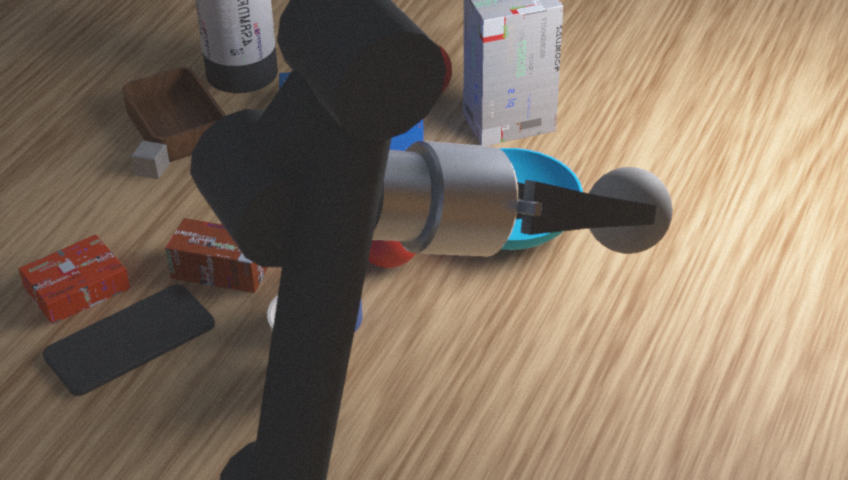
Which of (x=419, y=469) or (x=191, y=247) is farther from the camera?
(x=191, y=247)

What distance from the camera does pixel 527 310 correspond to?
1382 millimetres

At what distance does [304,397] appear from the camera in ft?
3.165

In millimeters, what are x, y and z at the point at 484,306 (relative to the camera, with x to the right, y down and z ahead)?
(60, 66, 1387)

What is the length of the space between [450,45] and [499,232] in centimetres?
80.8

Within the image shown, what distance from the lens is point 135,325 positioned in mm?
1363

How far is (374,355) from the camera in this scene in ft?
4.391

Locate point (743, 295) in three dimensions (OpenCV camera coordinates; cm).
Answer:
(32.0, 5.6, 139.3)

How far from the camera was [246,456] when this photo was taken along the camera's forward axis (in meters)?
1.059

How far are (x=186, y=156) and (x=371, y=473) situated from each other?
0.513 metres

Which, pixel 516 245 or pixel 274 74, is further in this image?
pixel 274 74

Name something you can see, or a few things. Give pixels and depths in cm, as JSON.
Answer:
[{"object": "phone", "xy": [128, 339], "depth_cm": 134.9}, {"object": "box", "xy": [511, 67], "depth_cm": 152.4}]

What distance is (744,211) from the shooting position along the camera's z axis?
1.491 meters

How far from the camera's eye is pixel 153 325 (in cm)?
136.3

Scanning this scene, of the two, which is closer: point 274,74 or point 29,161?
point 29,161

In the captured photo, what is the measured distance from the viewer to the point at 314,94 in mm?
837

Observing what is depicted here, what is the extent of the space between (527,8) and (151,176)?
455mm

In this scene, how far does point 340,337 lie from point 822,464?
0.516 meters
